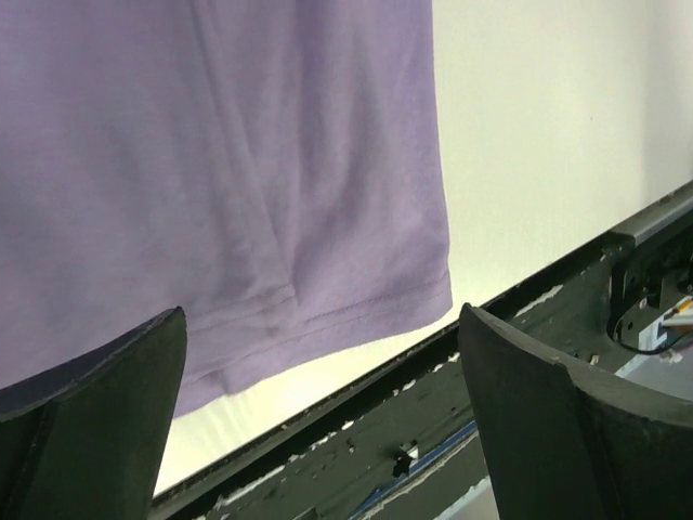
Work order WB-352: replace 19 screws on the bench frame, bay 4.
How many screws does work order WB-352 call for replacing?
19 screws
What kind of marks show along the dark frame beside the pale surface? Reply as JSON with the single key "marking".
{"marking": "pale, chipped-looking patches"}
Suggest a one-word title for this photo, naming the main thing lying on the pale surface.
Fabric
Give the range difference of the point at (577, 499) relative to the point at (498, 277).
-0.199 meters
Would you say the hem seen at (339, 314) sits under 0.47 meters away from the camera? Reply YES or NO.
YES
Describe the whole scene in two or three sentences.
A piece of purple fabric with a stitched hem lies on a pale surface, seen from above. Two dark gripper fingers reach in from the lower part of the view. A worn dark frame runs diagonally past the edge of the surface.
